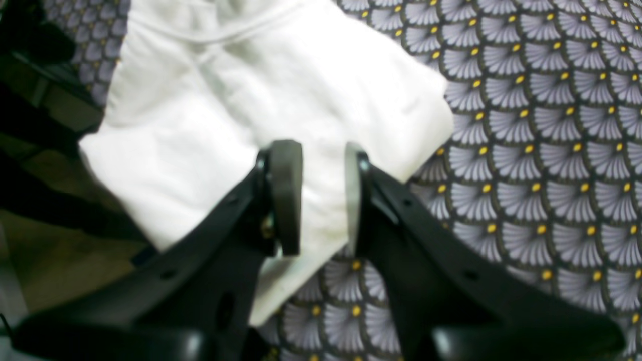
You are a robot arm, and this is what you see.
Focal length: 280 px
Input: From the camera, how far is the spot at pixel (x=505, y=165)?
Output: 7.2 inches
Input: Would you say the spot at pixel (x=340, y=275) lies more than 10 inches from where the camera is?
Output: No
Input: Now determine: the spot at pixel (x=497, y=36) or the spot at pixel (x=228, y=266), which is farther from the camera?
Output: The spot at pixel (x=497, y=36)
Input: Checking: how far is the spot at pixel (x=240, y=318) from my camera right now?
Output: 3.2 inches
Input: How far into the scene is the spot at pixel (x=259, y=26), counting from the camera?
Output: 6.8 inches
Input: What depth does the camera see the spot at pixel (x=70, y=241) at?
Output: 45.1 inches
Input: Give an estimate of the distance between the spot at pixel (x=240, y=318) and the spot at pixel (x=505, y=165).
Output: 7.3 inches
